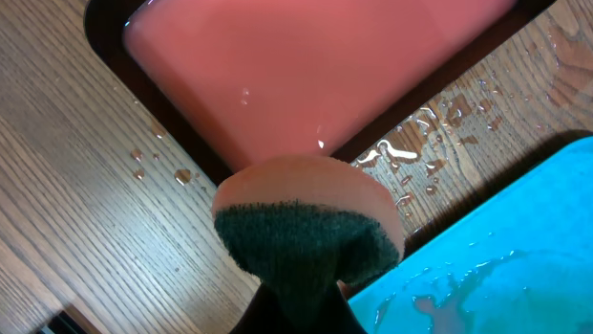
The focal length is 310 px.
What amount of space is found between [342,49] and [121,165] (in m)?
0.197

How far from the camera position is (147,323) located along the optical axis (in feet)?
0.911

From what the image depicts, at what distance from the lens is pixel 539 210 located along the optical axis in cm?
26.3

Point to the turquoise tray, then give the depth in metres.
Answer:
(526, 245), 0.269 metres

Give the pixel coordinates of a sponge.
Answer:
[307, 225]

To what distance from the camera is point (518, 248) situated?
26.9 centimetres

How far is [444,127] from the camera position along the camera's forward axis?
0.251 metres

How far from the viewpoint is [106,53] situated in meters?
0.204

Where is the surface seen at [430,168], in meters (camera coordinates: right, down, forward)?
(0.111, 0.002, 0.257)

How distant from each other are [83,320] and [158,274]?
0.084 meters

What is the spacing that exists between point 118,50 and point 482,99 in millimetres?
278

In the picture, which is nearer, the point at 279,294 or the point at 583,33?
the point at 279,294

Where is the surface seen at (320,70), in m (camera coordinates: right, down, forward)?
(0.018, -0.073, 0.235)

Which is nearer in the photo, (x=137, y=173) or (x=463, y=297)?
(x=137, y=173)

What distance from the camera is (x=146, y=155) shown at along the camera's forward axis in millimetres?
250

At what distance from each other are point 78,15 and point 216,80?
0.371ft

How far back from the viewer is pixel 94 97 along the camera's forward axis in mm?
241

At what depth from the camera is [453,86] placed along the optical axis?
0.806 ft

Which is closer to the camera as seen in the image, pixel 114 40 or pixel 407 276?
pixel 114 40
